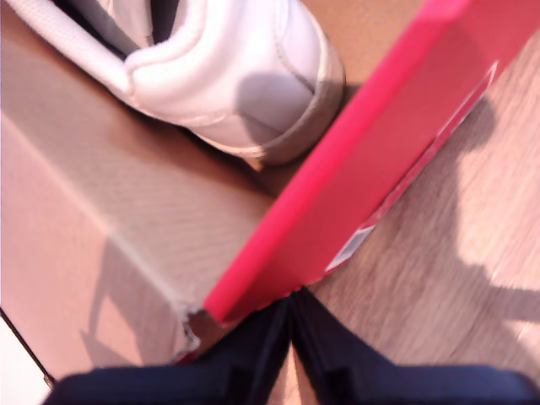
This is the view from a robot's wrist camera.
Can you tell if the spot at pixel (484,171) is more than 0.4 m away from the camera? True or false? false
Can you tell if the spot at pixel (492,231) is more than 0.09 m away from the camera? True or false? true
Can you tell if the spot at pixel (360,356) is more than 0.04 m away from the camera? True or false? true
Can you tell if the spot at pixel (495,337) is more than 0.3 m away from the camera? True or false? false
Can you tell if the spot at pixel (329,107) is more than 0.07 m away from the camera? True or false? true
